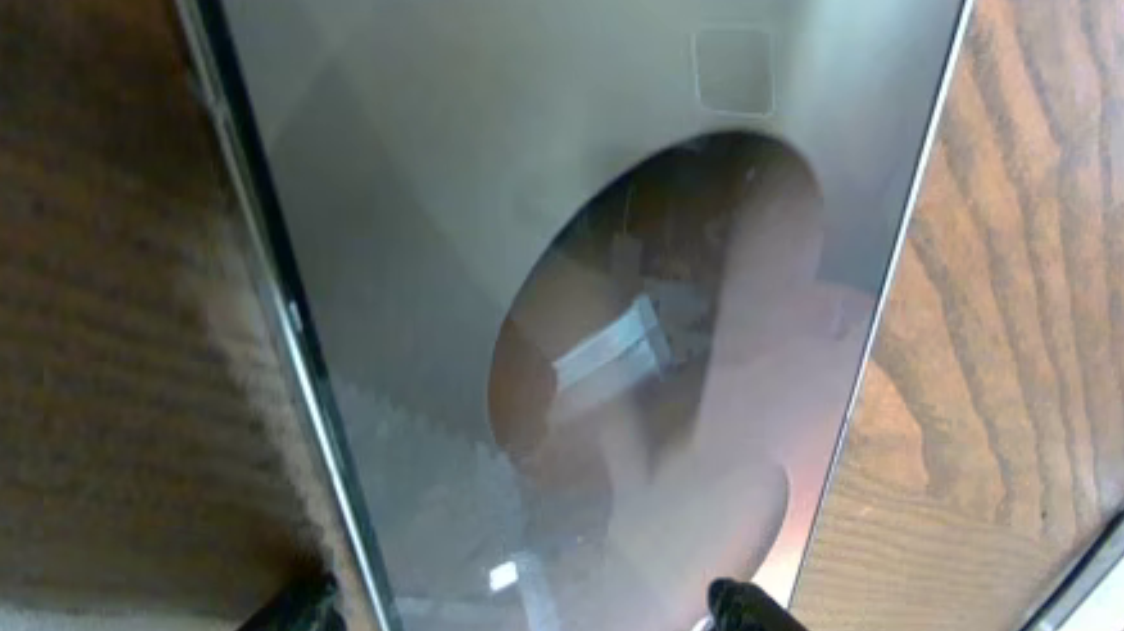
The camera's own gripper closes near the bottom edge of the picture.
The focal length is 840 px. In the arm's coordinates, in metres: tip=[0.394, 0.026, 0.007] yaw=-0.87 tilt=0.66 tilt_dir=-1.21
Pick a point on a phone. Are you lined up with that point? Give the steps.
Phone: at (573, 78)
Going straight down, the gripper lands at: (484, 561)
Error right in the image ≈ 0.009 m
Error up in the image ≈ 0.059 m
Image right, in the arm's axes = (cos(yaw), sin(yaw)) = (cos(-0.87), sin(-0.87)) = (0.645, -0.764)
Image up, in the arm's axes = (-sin(yaw), cos(yaw)) = (0.764, 0.645)
Move = error right × image right + error up × image up = 0.009 × (0.645, -0.764) + 0.059 × (0.764, 0.645) = (0.051, 0.031) m
New position = tip + move = (0.394, 0.026) + (0.051, 0.031) = (0.445, 0.057) m
Length of the move = √(0.051² + 0.031²) = 0.060 m
Lined up (within 0.02 m)? 0.060 ≥ 0.02, so no
